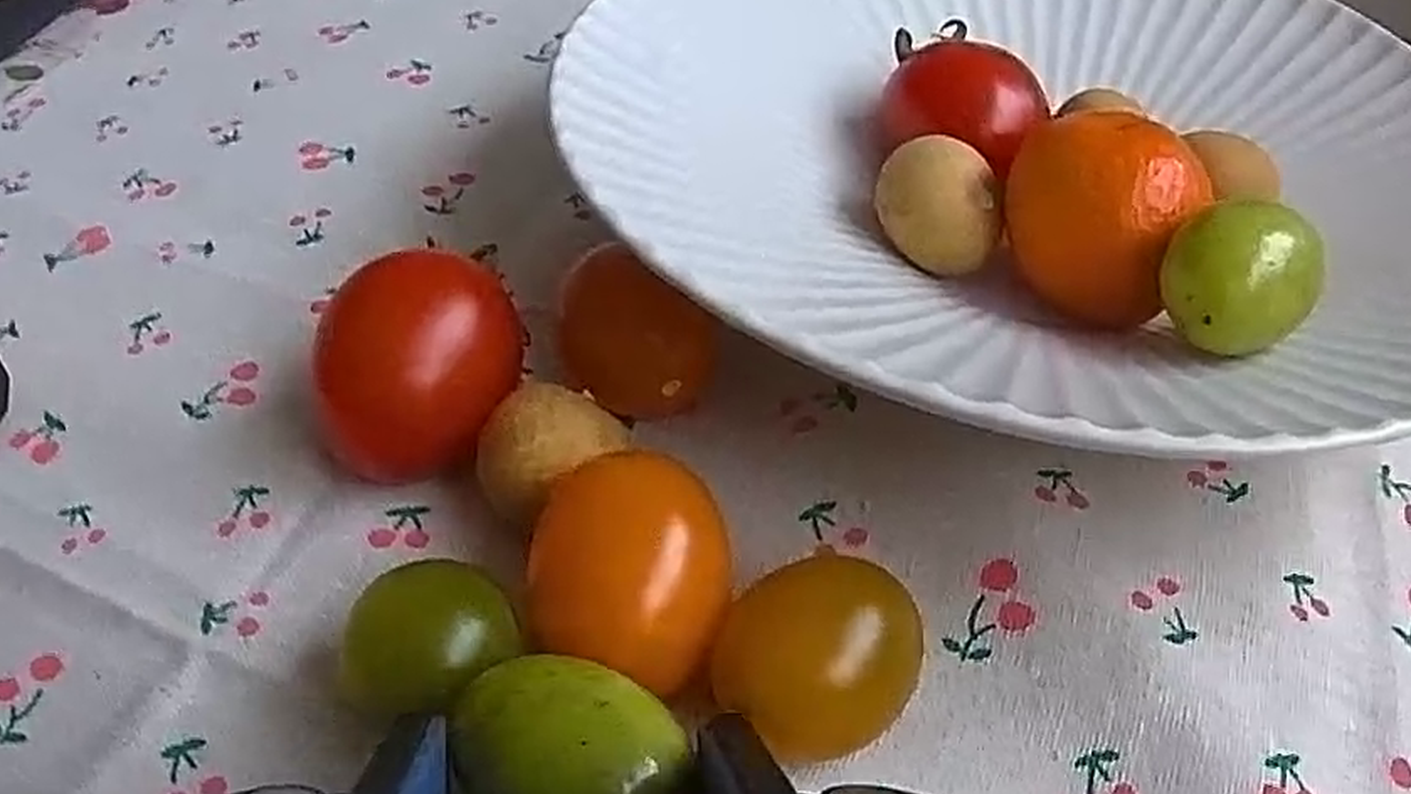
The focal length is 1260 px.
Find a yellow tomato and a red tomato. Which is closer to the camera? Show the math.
Yellow tomato: at (816, 656), depth ~ 16.9 cm
Red tomato: at (416, 362), depth ~ 20.9 cm
Compare the depths: 16.9 < 20.9
Answer: yellow tomato
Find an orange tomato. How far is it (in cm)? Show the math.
Pixel: (628, 571)
Edge pixels: (534, 528), (729, 601)
Span in the image = sqrt((729 - 534)**2 + (601 - 528)**2) = 208 px
Physical span ~ 3.1 cm
Depth = focal length * physical span / span in the image = 1260 * 3.1 / 208 = 18.8 cm
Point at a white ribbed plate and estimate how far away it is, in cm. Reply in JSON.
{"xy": [749, 152], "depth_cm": 25.5}
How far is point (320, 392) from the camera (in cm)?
21.7
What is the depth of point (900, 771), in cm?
17.8
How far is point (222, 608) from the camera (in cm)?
20.9
